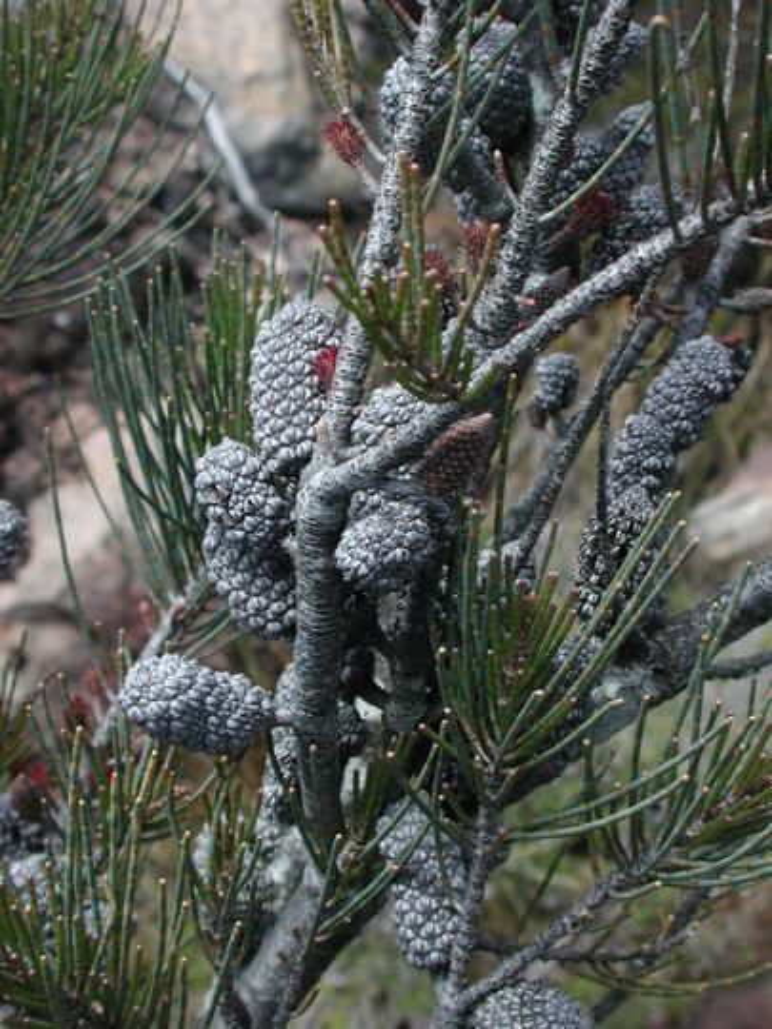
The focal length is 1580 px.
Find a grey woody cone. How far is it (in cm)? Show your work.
Position in the image: (246, 540)
Edge pixels: (223, 441), (271, 639)
Size in the image = sqrt((271 - 223)^2 + (639 - 441)^2) = 204 px
Physical size: about 3.5 cm
Distance = focal length * physical size / size in the image = 1580 * 3.5 / 204 = 27.1 cm
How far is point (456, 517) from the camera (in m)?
0.26
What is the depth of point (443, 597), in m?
0.28
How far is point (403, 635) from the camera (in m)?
0.28
